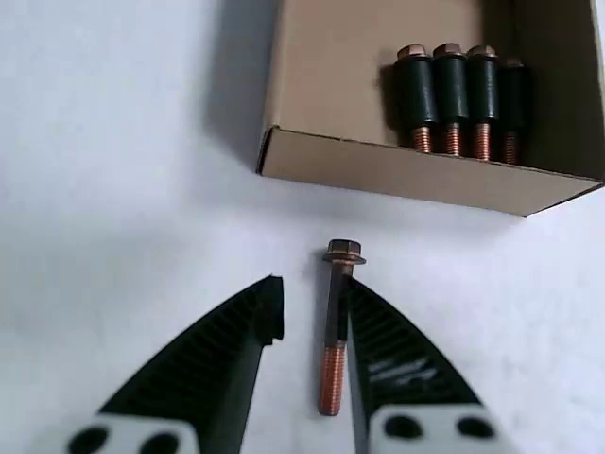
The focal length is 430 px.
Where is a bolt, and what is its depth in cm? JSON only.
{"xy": [343, 253], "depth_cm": 19.8}
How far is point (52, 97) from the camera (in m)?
0.209
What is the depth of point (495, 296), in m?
0.223
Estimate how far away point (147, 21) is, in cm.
23.1
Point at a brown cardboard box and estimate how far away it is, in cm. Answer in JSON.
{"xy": [305, 98], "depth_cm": 23.1}
